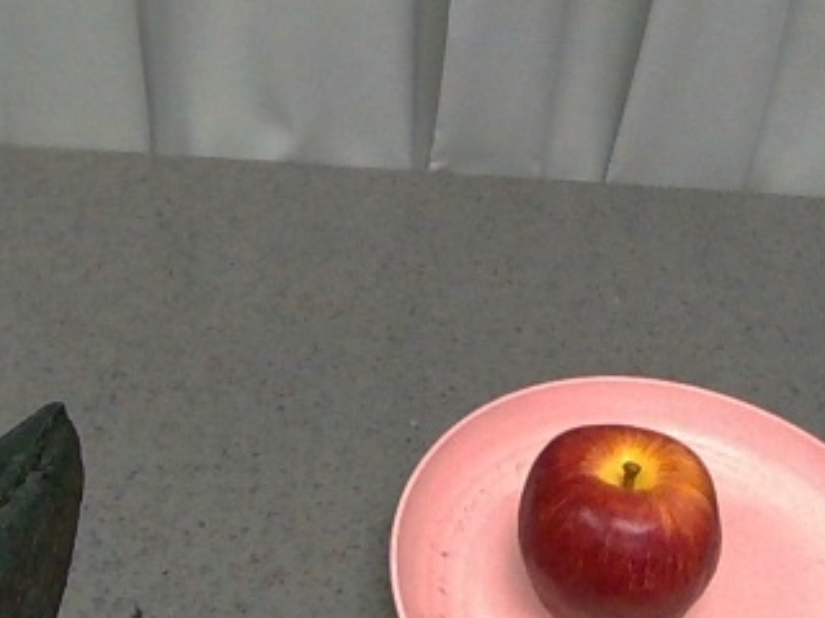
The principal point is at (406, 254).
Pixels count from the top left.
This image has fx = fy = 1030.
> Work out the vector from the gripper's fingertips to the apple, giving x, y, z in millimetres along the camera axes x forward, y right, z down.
(271, 67, 81)
